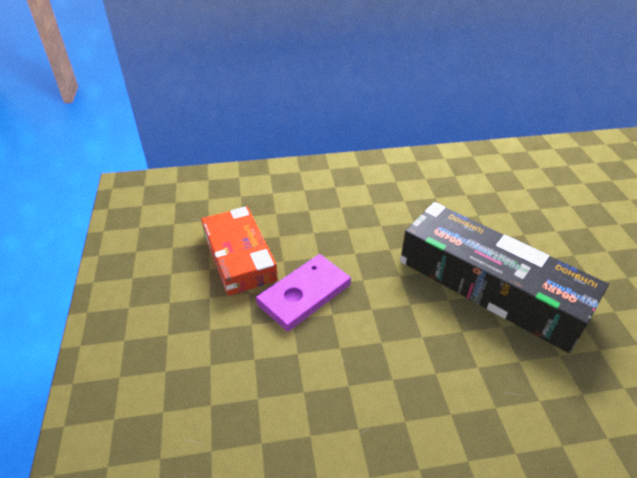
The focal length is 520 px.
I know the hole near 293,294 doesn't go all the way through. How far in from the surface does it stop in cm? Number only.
0.6

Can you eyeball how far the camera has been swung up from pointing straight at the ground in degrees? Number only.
46

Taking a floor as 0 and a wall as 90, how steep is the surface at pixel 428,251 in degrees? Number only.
90

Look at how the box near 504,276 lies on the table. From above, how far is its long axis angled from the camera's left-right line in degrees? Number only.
39

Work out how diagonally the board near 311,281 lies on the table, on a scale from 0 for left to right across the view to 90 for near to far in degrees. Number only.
44

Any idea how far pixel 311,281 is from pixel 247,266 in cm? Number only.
6.0

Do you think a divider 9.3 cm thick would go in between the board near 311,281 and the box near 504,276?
no

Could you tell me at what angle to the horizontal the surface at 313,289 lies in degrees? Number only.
0

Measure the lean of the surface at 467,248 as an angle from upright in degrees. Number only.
90

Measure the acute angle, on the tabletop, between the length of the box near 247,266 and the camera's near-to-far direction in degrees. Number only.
23

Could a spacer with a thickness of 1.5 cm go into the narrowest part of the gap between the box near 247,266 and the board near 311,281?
no

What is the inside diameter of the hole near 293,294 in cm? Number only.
1.7

